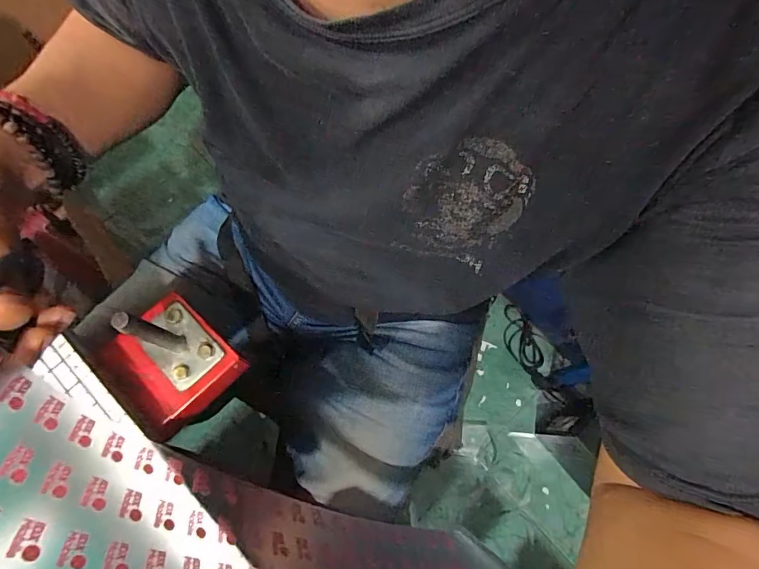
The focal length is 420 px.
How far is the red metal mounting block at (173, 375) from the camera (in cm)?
30.4
